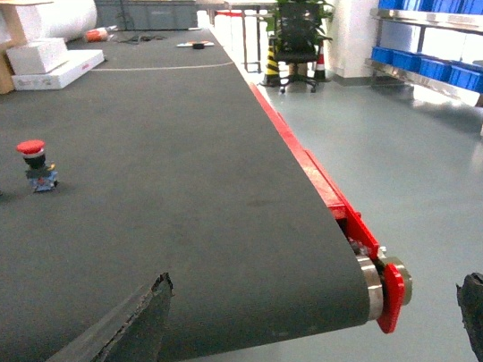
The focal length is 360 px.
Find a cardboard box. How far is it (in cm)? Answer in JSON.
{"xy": [38, 56], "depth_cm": 112.1}
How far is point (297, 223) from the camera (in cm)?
51.3
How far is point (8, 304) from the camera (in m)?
0.384
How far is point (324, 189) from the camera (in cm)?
60.9
